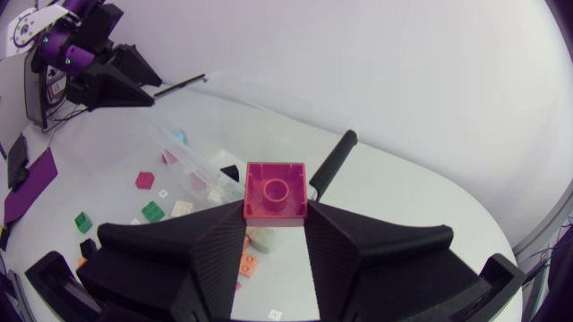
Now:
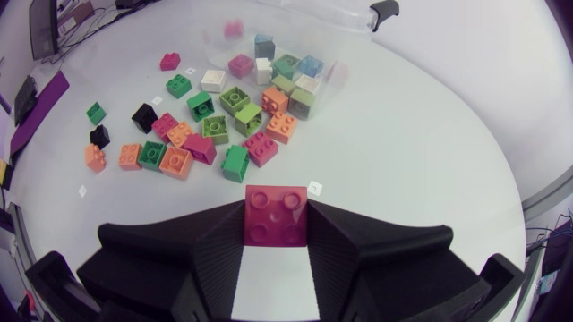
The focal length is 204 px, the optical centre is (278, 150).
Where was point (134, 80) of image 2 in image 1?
[114, 194]
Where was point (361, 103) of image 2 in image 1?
hidden
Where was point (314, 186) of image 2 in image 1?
[274, 313]
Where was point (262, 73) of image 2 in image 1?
hidden
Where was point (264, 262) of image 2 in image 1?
out of view
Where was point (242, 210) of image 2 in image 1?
on the gripper
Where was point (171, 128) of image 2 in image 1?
hidden
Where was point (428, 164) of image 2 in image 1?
hidden
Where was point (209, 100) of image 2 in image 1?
hidden
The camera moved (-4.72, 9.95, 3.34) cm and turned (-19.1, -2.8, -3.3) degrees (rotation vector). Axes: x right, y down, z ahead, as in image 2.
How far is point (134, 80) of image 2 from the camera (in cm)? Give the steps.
Match in image 1: (114, 194)
Lens distortion: too large to triangulate
Estimated depth: about 31.4 cm
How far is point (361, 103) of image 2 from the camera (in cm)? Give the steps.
Match in image 1: hidden, so can't triangulate
Estimated depth: about 32.0 cm
